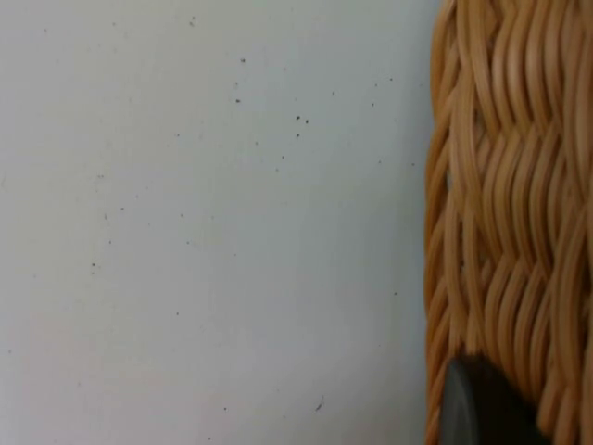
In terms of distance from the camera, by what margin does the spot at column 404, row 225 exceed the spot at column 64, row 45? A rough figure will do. Taking the spot at column 64, row 45 as the reference, the spot at column 404, row 225 is farther away by 70 mm.
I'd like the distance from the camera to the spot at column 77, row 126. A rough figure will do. Relative to the camera, the spot at column 77, row 126 sits at a depth of 152 mm.
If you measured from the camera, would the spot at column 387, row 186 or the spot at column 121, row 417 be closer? Between the spot at column 387, row 186 and the spot at column 121, row 417, the one more in the foreground is the spot at column 121, row 417.
